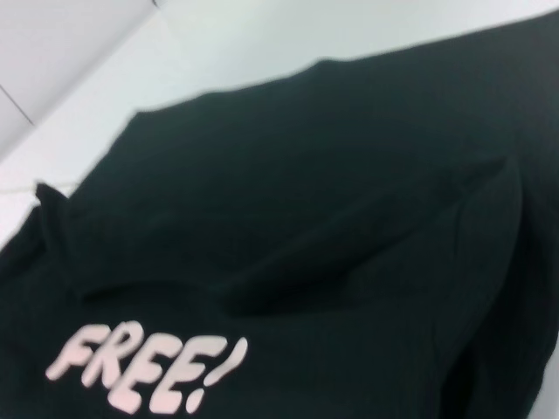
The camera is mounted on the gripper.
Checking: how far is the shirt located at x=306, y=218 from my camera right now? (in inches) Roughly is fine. 15 in
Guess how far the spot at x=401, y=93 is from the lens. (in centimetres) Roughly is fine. 45 cm
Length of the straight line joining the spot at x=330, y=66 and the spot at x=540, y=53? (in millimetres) 197 mm
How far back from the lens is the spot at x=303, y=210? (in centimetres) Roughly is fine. 39 cm
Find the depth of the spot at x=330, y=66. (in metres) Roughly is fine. 0.54 m
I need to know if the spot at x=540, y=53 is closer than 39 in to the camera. yes
